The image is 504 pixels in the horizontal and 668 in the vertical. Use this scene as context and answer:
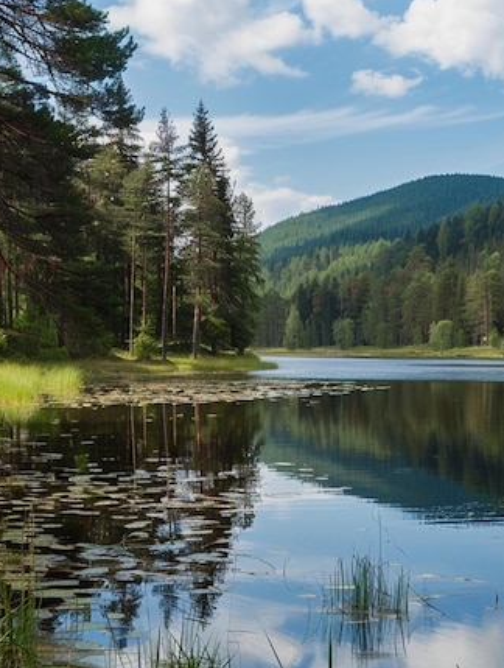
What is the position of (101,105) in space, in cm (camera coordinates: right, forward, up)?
(-263, 1483, 400)

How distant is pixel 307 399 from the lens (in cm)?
2994

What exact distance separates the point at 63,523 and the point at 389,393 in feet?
86.2

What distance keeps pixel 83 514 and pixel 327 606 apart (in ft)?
13.1

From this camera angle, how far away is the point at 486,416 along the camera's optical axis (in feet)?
78.2

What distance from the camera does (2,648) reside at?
4.89 meters

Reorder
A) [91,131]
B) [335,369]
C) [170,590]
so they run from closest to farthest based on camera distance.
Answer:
[170,590], [91,131], [335,369]

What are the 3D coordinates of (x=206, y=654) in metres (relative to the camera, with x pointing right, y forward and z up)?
(-0.27, 4.93, -1.89)

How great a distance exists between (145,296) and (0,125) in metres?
44.6

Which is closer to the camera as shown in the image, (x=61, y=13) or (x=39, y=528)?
(x=39, y=528)

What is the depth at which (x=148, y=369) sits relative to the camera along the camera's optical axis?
48721 millimetres

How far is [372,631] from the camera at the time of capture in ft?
19.4

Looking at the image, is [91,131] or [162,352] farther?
[162,352]

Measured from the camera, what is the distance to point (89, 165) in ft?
184

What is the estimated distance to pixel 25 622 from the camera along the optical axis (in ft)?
16.5

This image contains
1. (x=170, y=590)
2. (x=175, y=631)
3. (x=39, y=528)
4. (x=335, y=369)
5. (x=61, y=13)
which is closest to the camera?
(x=175, y=631)

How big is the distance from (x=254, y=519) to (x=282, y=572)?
8.19ft

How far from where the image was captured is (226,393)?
3278cm

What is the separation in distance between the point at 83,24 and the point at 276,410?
13757mm

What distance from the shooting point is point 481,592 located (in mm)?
6959

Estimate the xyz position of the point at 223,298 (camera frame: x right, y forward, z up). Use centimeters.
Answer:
(-209, 6095, 256)

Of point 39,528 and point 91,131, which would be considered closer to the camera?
point 39,528

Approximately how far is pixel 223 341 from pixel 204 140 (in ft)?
53.0
